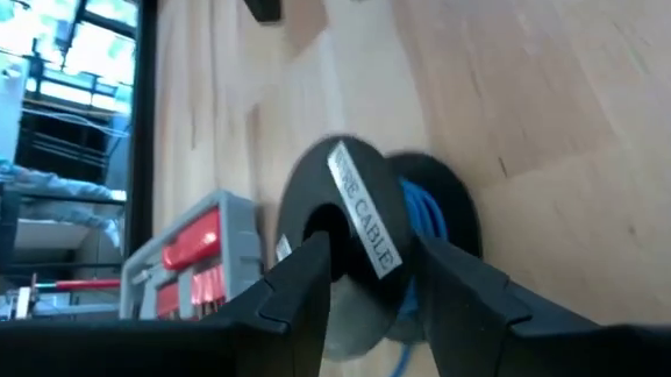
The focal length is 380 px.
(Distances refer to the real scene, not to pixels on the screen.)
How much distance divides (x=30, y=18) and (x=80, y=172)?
6.935ft

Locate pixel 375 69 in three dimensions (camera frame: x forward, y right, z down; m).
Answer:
(0.164, 0.017, -0.052)

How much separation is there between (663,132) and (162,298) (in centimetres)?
28.6

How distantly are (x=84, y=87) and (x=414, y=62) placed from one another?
4.891 m

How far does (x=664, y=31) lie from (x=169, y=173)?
1.172 feet

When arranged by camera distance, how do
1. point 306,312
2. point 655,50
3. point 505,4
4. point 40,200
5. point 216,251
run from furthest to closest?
point 40,200 → point 216,251 → point 505,4 → point 655,50 → point 306,312

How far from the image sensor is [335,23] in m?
0.191

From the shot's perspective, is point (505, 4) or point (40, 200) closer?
point (505, 4)

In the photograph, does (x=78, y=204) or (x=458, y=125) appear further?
(x=78, y=204)

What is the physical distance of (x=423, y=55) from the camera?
5.72 inches

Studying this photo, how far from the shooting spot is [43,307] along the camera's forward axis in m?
2.612

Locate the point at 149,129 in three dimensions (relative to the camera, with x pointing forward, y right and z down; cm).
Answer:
(41.5, -20.7, -6.5)

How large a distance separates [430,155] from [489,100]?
0.027m

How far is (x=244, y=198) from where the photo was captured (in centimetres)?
21.5

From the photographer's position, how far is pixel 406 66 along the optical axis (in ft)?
0.496

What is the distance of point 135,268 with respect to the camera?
315 mm

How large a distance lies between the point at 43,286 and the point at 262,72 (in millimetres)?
3152

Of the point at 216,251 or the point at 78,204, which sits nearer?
the point at 216,251

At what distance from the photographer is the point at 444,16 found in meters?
0.140

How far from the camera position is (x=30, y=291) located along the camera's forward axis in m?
2.426

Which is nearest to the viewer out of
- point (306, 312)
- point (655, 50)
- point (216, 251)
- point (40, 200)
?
point (306, 312)

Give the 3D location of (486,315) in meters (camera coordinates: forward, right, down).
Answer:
(0.065, 0.026, 0.022)

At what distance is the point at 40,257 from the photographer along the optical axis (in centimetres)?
304.1
